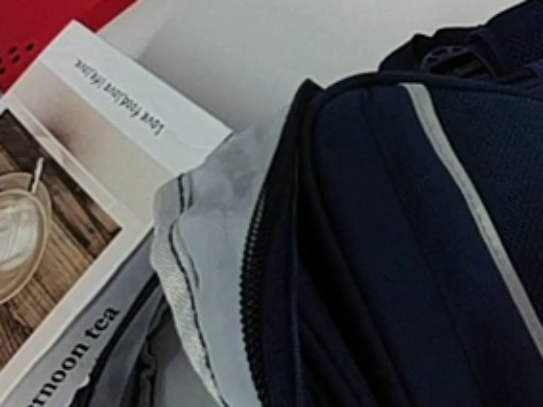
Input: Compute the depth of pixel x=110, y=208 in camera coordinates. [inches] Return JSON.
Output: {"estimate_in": 12.0}
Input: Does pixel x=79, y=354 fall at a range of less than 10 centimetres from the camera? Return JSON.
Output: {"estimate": false}
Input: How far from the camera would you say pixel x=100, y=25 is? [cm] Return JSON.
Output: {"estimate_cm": 49.9}
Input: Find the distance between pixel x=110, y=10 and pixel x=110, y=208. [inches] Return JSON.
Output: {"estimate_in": 9.8}
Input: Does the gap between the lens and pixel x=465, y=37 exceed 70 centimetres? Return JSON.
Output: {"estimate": false}
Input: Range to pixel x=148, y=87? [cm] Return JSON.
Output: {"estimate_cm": 33.3}
